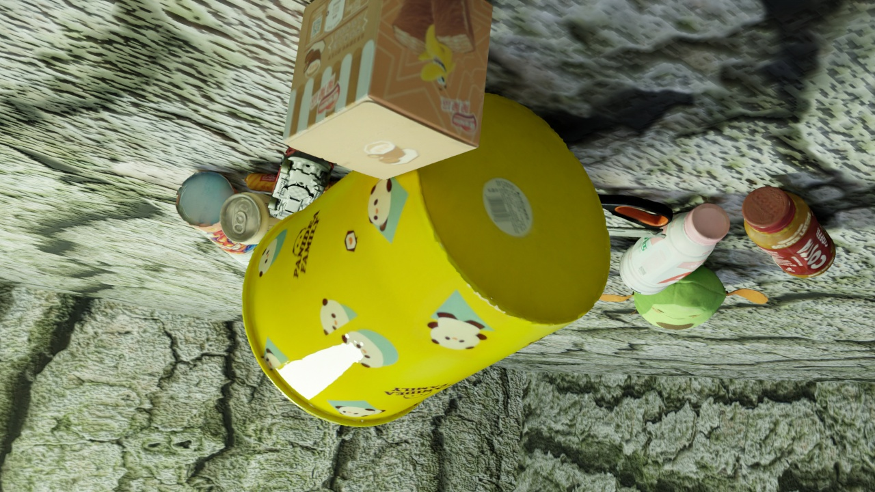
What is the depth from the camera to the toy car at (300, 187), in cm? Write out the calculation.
Edges: (303, 152), (281, 219)
Real size parallel to the image plane: about 7.3 cm
Size in pixels = sqrt((303 - 281)^2 + (219 - 152)^2) = 71 px
Focal length: about 630 px
Depth = focal length * real size / size in pixels = 630 * 7.3 / 71 = 64.8 cm
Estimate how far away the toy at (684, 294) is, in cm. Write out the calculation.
Edges: (600, 297), (768, 299)
Real size parallel to the image plane: about 24.1 cm
Size in pixels = sqrt((768 - 600)^2 + (299 - 297)^2) = 168 px
Depth = focal length * real size / size in pixels = 630 * 24.1 / 168 = 90.4 cm
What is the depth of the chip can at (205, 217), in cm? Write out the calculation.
Edges: (180, 187), (254, 247)
Real size parallel to the image plane: about 12.5 cm
Size in pixels = sqrt((254 - 180)^2 + (247 - 187)^2) = 95 px
Depth = focal length * real size / size in pixels = 630 * 12.5 / 95 = 82.9 cm
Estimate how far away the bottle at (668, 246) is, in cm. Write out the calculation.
Edges: (623, 282), (727, 214)
Real size parallel to the image plane: about 14.2 cm
Size in pixels = sqrt((727 - 623)^2 + (282 - 214)^2) = 124 px
Depth = focal length * real size / size in pixels = 630 * 14.2 / 124 = 72.1 cm
